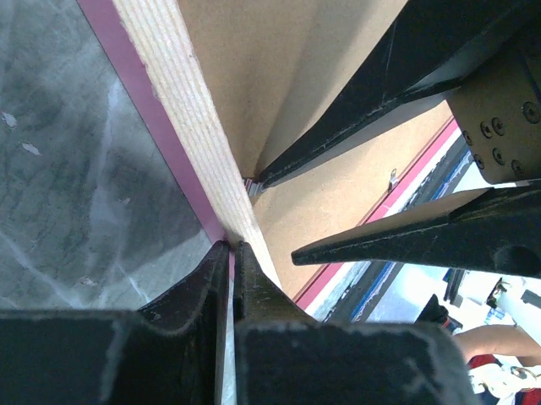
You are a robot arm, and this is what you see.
How far is the point at (116,121) away from the point at (411,236) in centimeters? Answer in JSON.
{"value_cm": 9.3}
Depth estimate for the point at (352,197), please. [centimeters] Answer in JSON.
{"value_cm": 23.7}
What's the distance to the point at (415,74) from the camera position in centimeters? Answer in JSON.
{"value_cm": 9.1}
